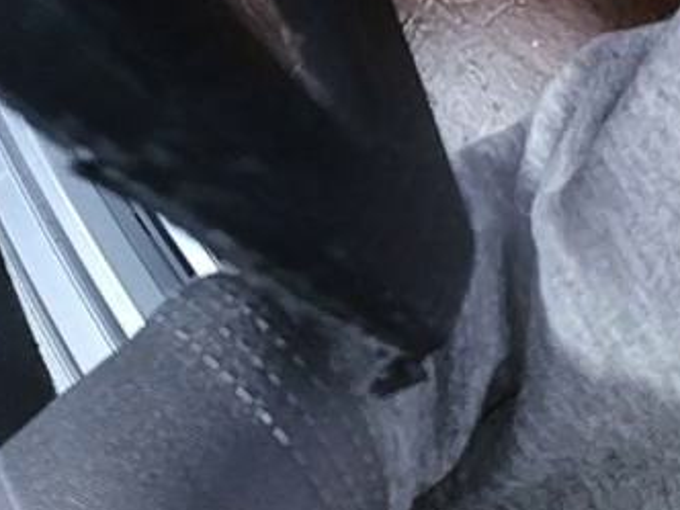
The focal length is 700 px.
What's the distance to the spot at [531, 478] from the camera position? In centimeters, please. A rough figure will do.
8 centimetres
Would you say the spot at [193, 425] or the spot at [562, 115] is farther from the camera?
The spot at [562, 115]
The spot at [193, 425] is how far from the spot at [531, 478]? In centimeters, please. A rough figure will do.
4 centimetres
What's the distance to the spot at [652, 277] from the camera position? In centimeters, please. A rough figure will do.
7 centimetres
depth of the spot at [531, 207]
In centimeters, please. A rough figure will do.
8 centimetres
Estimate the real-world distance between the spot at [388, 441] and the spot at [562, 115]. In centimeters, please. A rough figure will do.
5 centimetres
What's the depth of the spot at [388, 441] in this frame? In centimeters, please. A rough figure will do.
7 centimetres
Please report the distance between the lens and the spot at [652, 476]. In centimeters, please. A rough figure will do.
8 centimetres
